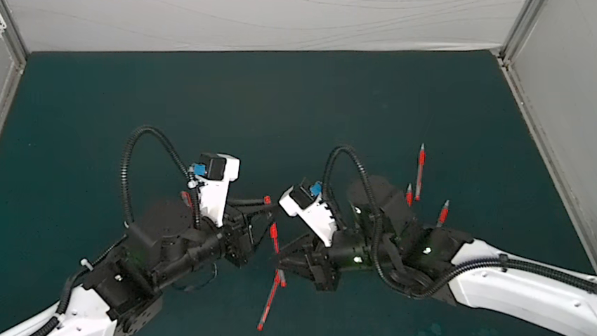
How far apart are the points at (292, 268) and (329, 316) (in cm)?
15.6
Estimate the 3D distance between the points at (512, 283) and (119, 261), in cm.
45.2
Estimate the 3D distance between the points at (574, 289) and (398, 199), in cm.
20.1
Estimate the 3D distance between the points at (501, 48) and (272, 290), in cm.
83.9
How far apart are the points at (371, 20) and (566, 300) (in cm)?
81.0
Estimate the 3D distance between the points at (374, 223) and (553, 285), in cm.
19.7
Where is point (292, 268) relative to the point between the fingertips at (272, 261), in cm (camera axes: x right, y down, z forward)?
2.8, 0.4, -1.9
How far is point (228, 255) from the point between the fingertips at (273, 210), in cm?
10.4
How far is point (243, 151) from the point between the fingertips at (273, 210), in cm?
11.2
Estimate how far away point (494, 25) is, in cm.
121.6
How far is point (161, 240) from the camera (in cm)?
58.3
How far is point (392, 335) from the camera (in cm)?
83.3
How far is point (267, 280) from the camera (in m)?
0.884
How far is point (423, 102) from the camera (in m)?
1.164
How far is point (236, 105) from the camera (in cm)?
114.7
